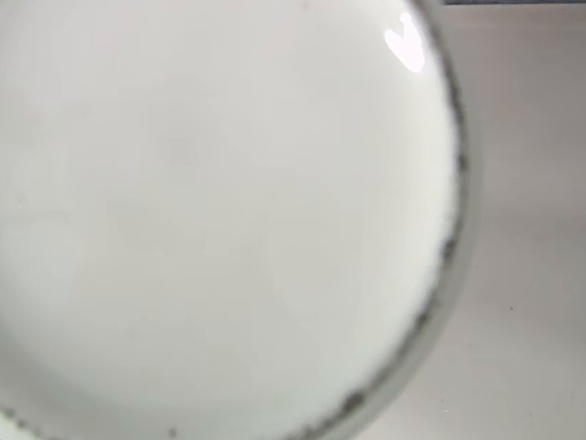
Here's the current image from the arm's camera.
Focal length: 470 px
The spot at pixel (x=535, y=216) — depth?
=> 279 mm
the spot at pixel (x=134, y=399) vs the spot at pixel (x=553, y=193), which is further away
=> The spot at pixel (x=553, y=193)
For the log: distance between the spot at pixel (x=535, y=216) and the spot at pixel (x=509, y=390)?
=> 81 mm
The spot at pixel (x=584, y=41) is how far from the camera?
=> 293 mm
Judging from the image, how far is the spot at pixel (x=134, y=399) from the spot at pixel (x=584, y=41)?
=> 312 mm
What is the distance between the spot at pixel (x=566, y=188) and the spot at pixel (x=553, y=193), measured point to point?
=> 6 mm
